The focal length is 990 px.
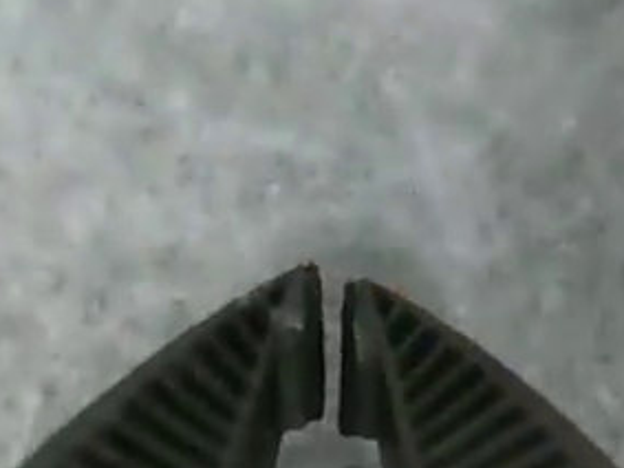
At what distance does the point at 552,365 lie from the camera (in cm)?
14.5

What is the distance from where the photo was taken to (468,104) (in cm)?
14.1

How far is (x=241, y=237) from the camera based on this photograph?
137mm

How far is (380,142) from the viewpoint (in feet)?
0.456

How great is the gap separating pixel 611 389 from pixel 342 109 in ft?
0.189

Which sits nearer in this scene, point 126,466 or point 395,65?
point 126,466

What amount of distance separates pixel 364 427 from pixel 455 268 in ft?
0.102

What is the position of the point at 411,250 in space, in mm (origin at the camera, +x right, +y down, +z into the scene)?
(14, 2, 140)

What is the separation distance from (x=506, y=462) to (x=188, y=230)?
56 millimetres

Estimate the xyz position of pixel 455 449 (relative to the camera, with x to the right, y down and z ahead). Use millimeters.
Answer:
(14, 21, 101)

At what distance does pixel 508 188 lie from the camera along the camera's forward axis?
142 mm

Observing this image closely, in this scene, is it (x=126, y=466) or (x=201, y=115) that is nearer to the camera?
(x=126, y=466)

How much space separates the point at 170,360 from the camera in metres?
0.110

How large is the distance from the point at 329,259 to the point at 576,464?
5.2 centimetres

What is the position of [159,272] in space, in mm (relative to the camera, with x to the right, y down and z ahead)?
(-20, 5, 135)

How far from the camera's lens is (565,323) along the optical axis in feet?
0.475

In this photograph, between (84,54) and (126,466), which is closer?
(126,466)

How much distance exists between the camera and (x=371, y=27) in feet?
0.454

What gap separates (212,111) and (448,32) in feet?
0.117

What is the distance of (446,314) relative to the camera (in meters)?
0.142
